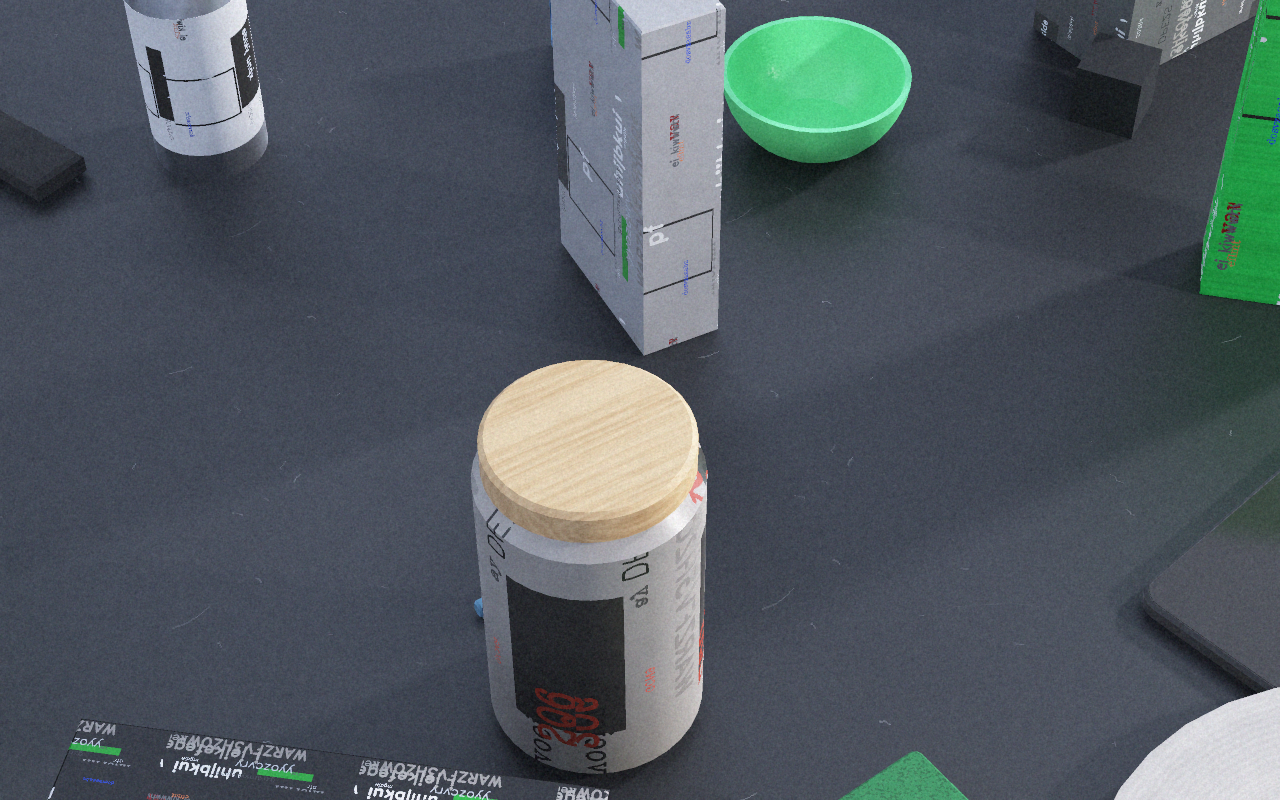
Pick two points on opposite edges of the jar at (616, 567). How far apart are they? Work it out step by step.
Actual size ≈ 7.8 cm
Edges: (479, 567), (704, 567)
Size in pixels = 704 − 479 = 225 px
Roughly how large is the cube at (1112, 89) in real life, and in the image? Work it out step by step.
Actual size ≈ 4.5 cm
Edges: (1101, 130), (1126, 40)
Size in pixels = √((1126 − 1101)² + (130 − 40)²) = 93 px
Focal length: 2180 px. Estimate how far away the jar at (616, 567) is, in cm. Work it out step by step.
Distance = focal length × actual size / size in pixels = 2180 × 7.8 / 225 = 75.6 cm
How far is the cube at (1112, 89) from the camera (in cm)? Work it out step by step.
Distance = focal length × actual size / size in pixels = 2180 × 4.5 / 93 = 105.5 cm
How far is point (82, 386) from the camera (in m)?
0.96
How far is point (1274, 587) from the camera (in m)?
0.86
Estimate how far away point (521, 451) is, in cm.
72.8
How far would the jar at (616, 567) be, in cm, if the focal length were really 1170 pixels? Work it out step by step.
Distance = focal length × actual size / size in pixels = 1170 × 7.8 / 225 = 40.6 cm
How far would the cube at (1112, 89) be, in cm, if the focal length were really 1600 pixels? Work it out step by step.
Distance = focal length × actual size / size in pixels = 1600 × 4.5 / 93 = 77.4 cm
